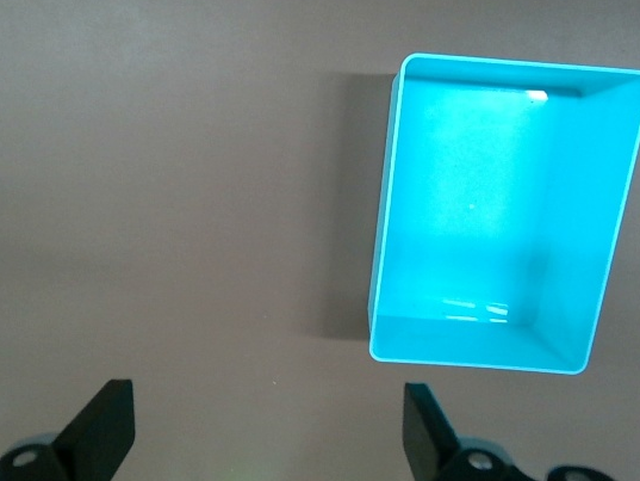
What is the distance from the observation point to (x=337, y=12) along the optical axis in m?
0.510

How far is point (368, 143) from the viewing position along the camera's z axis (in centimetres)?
54.9

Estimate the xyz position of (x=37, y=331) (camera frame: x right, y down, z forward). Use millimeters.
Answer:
(-377, 121, 602)

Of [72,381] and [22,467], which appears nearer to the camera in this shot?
[22,467]

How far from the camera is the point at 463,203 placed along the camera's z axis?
57.0 centimetres

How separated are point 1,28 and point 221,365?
19.16 inches

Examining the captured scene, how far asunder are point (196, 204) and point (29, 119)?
22.2cm

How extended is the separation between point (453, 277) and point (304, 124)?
0.878 ft

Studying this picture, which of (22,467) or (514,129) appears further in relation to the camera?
(514,129)

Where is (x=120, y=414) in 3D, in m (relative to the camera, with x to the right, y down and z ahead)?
(-0.061, 0.053, 0.140)

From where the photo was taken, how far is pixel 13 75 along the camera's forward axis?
51.7 centimetres

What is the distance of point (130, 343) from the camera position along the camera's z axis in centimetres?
60.9

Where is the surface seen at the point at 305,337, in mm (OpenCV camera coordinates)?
(-19, 127, 612)

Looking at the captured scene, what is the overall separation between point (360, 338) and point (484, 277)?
17.7 centimetres

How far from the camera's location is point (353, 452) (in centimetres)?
66.0

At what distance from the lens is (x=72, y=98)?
20.70 inches

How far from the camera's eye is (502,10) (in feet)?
1.685

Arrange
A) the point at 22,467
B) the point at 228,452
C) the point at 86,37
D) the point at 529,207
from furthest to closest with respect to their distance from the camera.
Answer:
the point at 228,452 → the point at 529,207 → the point at 86,37 → the point at 22,467

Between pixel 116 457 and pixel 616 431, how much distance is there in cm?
73.0

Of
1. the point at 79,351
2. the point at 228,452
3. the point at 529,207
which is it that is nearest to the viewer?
the point at 529,207

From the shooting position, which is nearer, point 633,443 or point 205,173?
point 205,173

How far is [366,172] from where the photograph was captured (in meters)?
0.558

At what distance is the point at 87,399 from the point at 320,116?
49.5 centimetres
